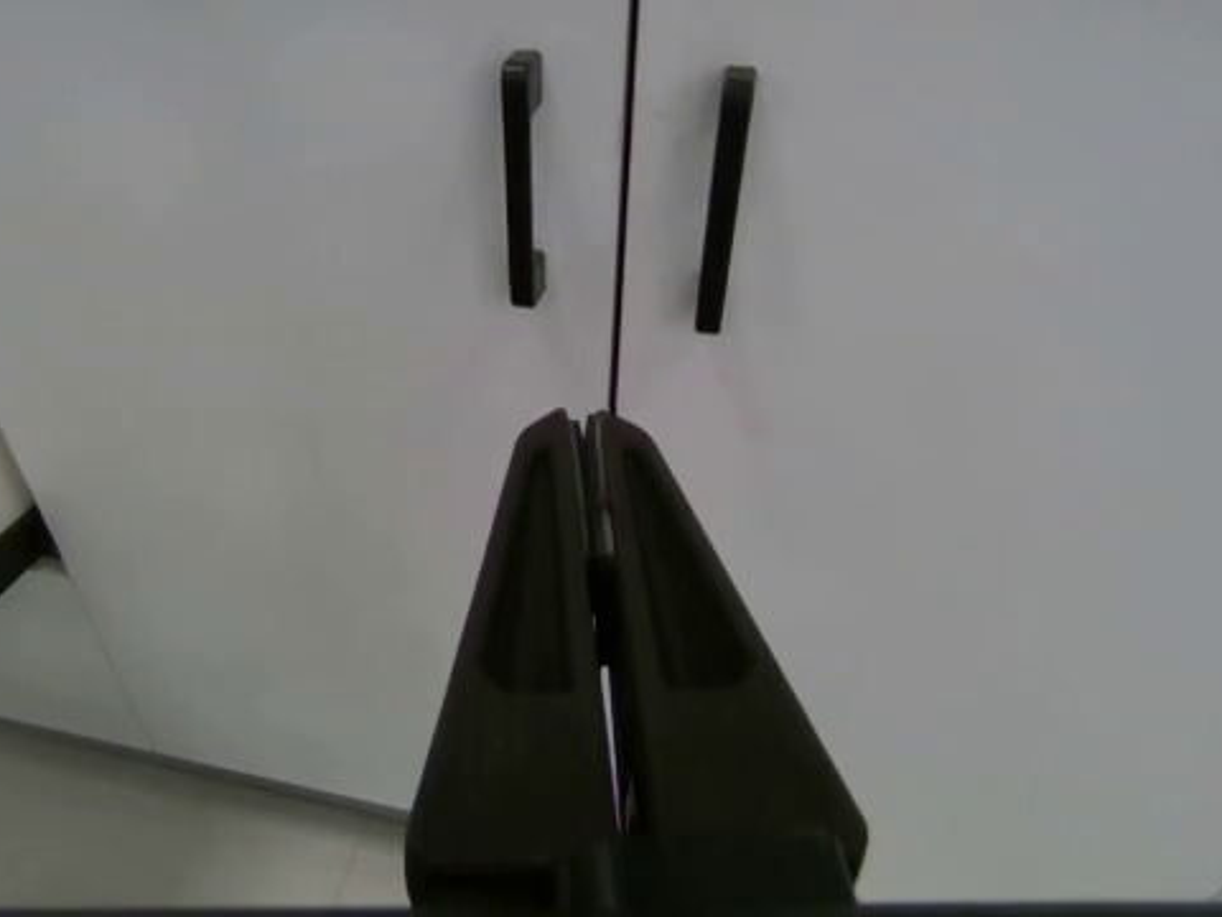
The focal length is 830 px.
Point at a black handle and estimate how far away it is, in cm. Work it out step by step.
Pixel: (742, 75)
Opposite edges: (708, 333), (741, 67)
Span in the image = sqrt((741 - 708)^2 + (333 - 67)^2) = 268 px
True span: about 10.0 cm
Depth = focal length * true span / span in the image = 830 * 10.0 / 268 = 31.0 cm
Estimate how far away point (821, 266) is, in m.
0.336
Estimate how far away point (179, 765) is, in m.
0.772
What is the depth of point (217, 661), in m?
0.622
